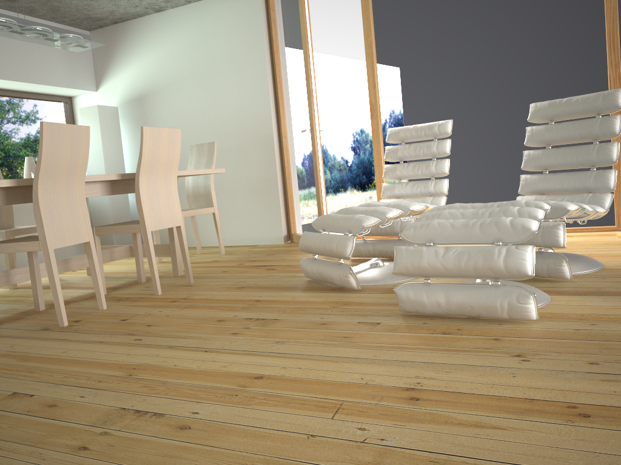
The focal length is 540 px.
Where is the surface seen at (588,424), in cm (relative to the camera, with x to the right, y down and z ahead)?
(65, 49, 125)

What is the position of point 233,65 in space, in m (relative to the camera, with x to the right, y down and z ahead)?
(-0.75, -1.47, 5.22)

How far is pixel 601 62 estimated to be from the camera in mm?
4041

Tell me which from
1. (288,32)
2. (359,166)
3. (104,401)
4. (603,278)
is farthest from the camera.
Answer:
(359,166)

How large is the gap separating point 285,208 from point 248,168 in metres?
0.54

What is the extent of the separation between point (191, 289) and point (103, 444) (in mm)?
1969

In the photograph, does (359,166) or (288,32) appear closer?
(288,32)

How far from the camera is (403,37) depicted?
15.3ft

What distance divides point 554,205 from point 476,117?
195 centimetres

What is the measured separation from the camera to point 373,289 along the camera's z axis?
9.46ft

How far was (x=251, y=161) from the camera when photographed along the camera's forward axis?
525cm

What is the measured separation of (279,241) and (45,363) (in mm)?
3216

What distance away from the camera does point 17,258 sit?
5.05m

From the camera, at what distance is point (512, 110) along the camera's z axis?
434 centimetres

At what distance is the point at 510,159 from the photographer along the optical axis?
4.39 meters

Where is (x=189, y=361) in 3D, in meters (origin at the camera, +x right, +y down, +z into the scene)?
(-0.44, 0.53, 1.97)

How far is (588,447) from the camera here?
1157 mm

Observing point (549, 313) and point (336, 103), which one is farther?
point (336, 103)

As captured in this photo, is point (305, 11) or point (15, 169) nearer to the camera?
point (305, 11)

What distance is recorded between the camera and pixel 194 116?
5.48 metres

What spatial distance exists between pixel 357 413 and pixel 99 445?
2.20ft

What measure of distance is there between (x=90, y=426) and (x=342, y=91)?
87.3ft

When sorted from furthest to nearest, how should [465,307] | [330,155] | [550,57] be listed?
[330,155] → [550,57] → [465,307]
